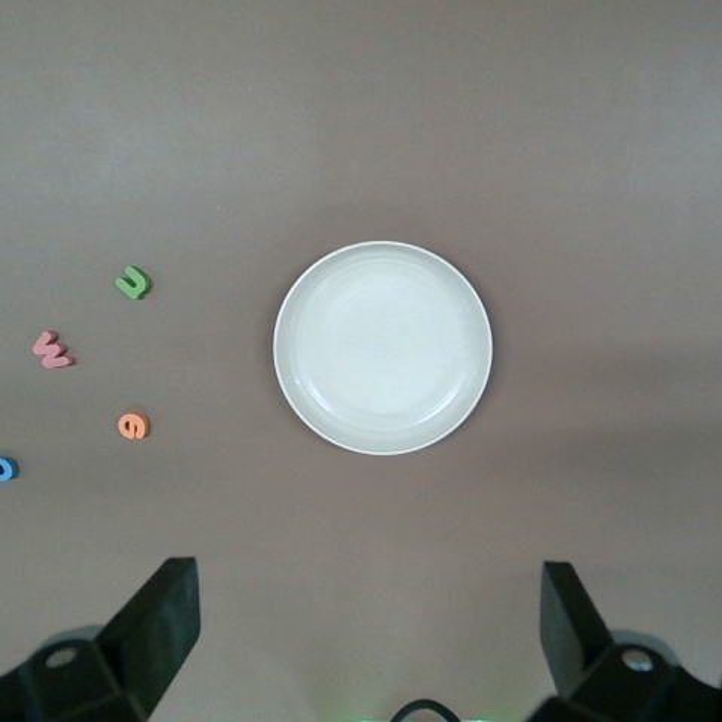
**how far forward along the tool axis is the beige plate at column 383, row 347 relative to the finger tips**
Still 39.1 cm.

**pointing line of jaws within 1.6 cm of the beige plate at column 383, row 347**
nope

